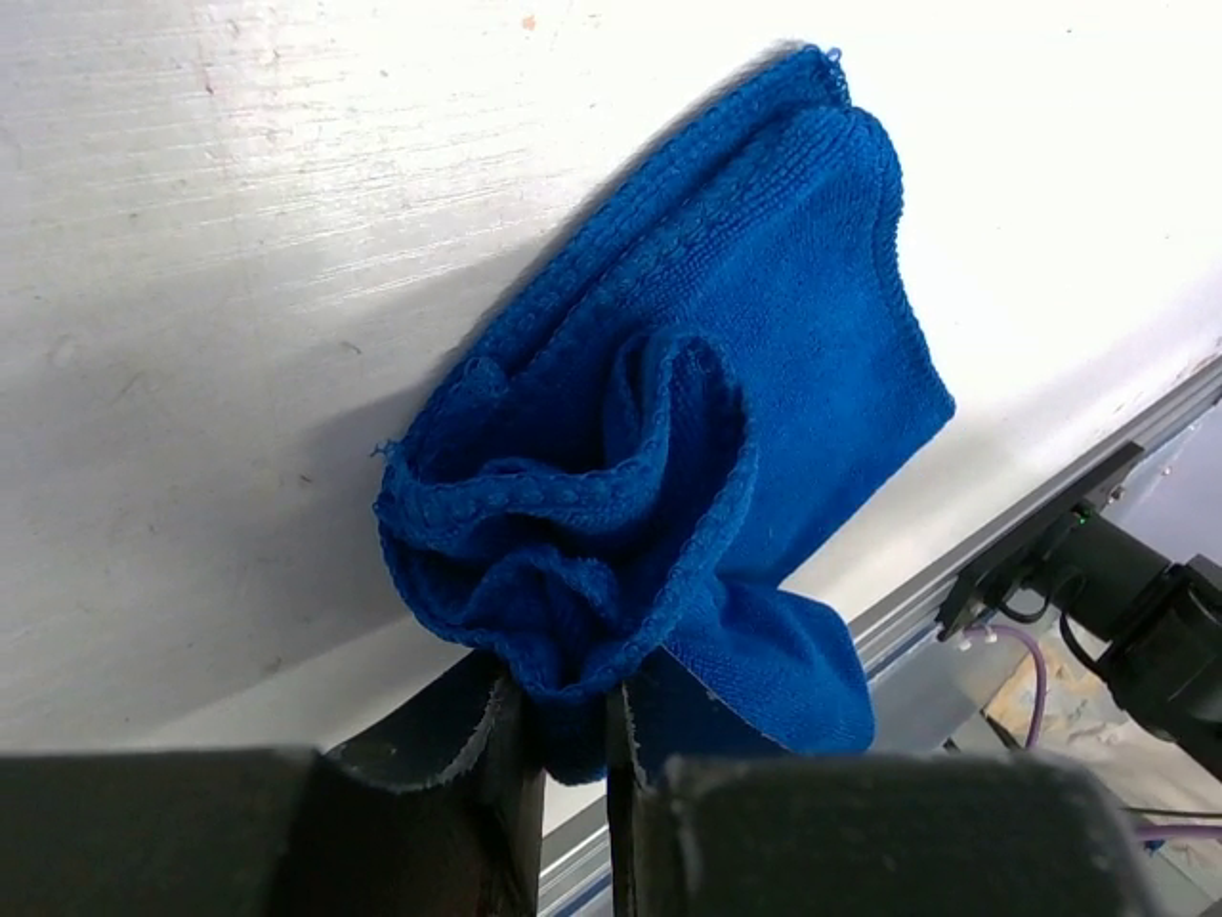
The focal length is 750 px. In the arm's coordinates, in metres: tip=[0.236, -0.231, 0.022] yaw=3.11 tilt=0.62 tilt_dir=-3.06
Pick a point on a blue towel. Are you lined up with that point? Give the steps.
Blue towel: at (701, 386)
Where the gripper would land if lowered vertically: (546, 544)
Gap right in the picture ≈ 0.023 m
Gap up in the picture ≈ 0.043 m
Picture right, in the arm's axes = (cos(yaw), sin(yaw)) = (cos(3.11), sin(3.11)) = (-1.000, 0.032)
Picture up, in the arm's axes = (-sin(yaw), cos(yaw)) = (-0.032, -1.000)
Move = gap right · picture right + gap up · picture up = 0.023 · (-1.000, 0.032) + 0.043 · (-0.032, -1.000) = (-0.024, -0.042) m
New position = tip + move = (0.236, -0.231) + (-0.024, -0.042) = (0.212, -0.273) m
Length of the move = √((-0.024)² + (-0.042)²) = 0.048 m
Lined up (within 0.02 m)? 0.048 ≥ 0.02, so no
